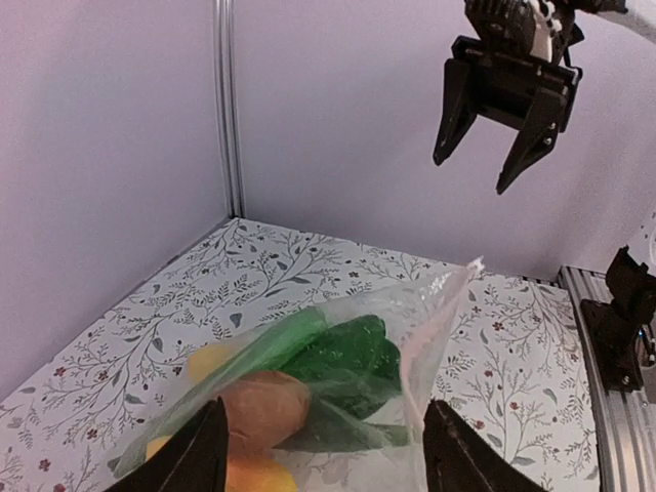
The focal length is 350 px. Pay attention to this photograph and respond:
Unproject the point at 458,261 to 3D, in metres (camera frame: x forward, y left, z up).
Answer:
(0.677, -0.273, -0.042)

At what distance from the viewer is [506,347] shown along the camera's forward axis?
0.426 m

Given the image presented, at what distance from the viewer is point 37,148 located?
338 mm

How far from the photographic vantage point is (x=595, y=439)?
280mm

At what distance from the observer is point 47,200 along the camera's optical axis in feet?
1.214

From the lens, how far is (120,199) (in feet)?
1.630

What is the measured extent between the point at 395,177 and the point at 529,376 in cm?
42.3

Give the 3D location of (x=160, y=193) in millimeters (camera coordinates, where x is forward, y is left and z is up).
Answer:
(581, 297, 87)

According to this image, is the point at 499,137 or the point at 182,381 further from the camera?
the point at 499,137

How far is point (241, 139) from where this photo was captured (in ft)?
2.386

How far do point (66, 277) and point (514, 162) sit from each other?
56.1cm

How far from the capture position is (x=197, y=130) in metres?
0.641

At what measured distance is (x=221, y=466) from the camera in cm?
8.4

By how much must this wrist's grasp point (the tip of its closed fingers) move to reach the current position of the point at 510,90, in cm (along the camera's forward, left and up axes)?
(12.3, -13.7, 16.3)

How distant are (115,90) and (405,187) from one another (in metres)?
0.536

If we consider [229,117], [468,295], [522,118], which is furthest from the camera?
[229,117]

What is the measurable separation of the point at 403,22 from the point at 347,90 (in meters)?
0.164

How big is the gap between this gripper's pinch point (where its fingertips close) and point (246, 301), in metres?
0.442

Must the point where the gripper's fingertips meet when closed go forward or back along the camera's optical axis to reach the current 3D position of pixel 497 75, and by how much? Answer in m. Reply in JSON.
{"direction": "forward", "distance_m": 0.120}

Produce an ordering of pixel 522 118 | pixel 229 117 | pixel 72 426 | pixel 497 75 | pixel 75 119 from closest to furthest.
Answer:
pixel 497 75 < pixel 522 118 < pixel 72 426 < pixel 75 119 < pixel 229 117

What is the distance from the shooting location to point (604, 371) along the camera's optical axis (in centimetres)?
36.0

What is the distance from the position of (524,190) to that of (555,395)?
0.370 metres

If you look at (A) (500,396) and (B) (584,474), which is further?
(A) (500,396)

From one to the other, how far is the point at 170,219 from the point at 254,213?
8.89 inches

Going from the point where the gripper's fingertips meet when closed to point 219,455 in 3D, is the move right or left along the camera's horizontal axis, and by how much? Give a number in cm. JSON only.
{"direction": "left", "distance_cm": 3.0}

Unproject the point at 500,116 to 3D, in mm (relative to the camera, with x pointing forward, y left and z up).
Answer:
(248, -143, 102)

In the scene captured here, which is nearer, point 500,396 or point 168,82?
point 500,396
